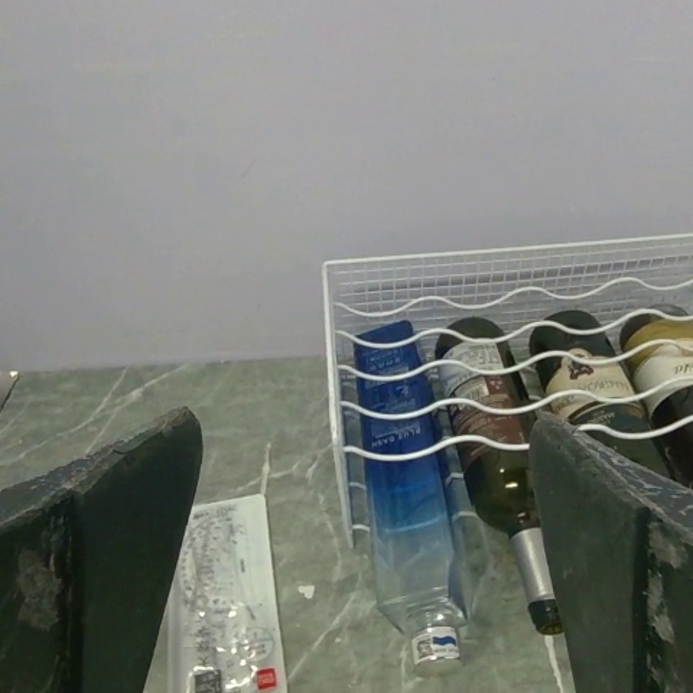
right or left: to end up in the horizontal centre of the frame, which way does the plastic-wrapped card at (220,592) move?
right
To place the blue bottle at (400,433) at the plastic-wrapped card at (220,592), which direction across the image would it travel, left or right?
left
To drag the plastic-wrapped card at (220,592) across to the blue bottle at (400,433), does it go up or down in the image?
up
